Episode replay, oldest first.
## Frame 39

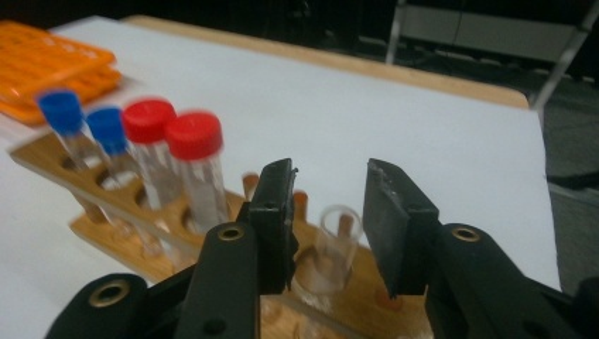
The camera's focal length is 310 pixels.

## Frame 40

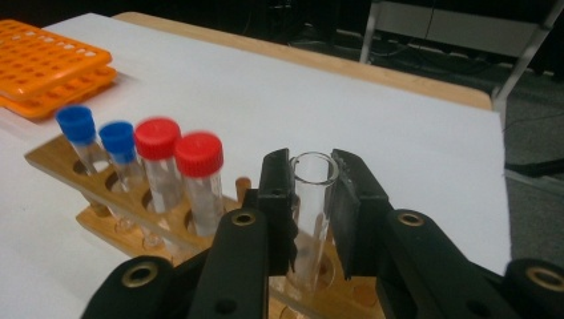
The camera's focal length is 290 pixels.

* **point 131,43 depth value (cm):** 52
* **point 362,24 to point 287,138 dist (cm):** 207
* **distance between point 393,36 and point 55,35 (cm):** 207
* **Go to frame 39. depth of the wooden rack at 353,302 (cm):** 11
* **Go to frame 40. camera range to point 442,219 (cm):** 26
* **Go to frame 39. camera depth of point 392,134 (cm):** 33
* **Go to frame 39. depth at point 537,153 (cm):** 31
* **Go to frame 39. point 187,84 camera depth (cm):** 42
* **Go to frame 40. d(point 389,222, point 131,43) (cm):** 59
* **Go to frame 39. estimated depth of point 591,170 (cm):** 119
